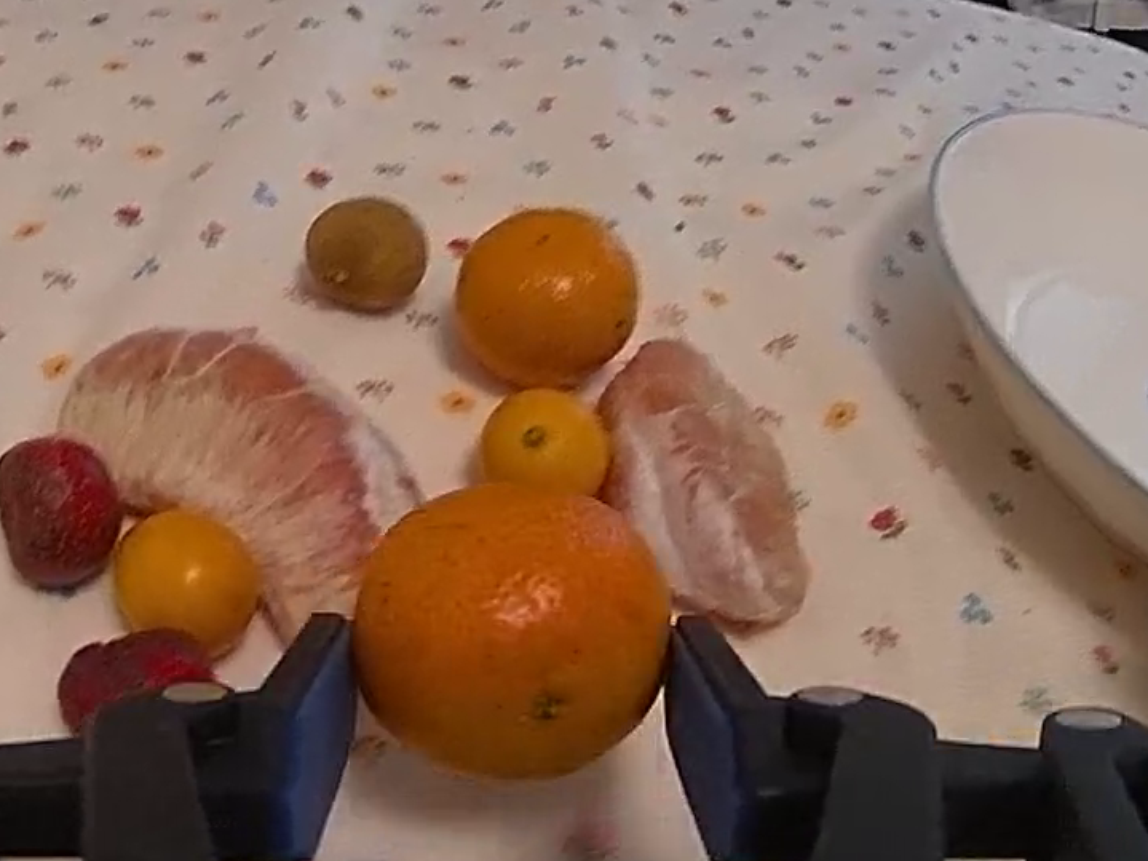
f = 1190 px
1. Making a two-panel strip of the small orange at (x=550, y=278) and the red fruit at (x=53, y=488) arranged as they are in the photo, which panel goes on the right, the small orange at (x=550, y=278) or the red fruit at (x=53, y=488)?
the small orange
2. In a mirrored, selfie-style preview of this shot, which way from the large orange at (x=514, y=617) is the red fruit at (x=53, y=488): left or right?
right
